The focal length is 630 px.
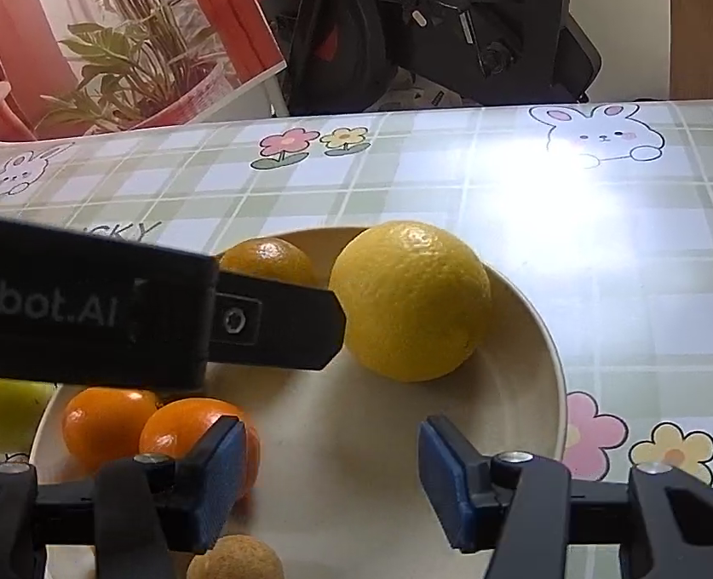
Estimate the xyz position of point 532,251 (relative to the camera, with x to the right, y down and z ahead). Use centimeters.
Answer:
(7.9, -1.7, 27.7)

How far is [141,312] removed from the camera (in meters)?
0.089

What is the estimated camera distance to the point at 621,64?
1.097 meters

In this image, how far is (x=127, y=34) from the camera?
998 mm

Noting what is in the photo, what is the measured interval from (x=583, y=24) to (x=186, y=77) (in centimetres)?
75.0

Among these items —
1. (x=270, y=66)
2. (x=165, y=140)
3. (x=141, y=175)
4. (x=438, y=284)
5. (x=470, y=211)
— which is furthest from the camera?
(x=270, y=66)

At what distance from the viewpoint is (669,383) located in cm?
20.8

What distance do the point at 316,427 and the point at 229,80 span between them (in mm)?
1027

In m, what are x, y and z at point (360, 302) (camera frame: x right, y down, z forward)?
(0.001, 0.004, 0.210)

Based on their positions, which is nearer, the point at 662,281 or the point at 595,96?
the point at 662,281

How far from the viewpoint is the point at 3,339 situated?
7.0cm

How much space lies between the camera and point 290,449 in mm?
222

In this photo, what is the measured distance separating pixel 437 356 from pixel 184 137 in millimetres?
320

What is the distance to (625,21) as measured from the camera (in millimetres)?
1039

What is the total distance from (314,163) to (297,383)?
17.3 centimetres

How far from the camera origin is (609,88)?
3.710ft

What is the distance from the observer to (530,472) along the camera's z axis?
0.306 feet

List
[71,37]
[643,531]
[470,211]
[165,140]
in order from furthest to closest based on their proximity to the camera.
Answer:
[71,37]
[165,140]
[470,211]
[643,531]

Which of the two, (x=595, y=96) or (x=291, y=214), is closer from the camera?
(x=291, y=214)

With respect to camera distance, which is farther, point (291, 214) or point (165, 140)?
point (165, 140)

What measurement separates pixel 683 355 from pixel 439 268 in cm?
10.2

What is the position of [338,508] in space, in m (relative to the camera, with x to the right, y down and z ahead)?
(-0.005, 0.072, 0.200)

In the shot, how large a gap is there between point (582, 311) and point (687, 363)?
0.049 meters
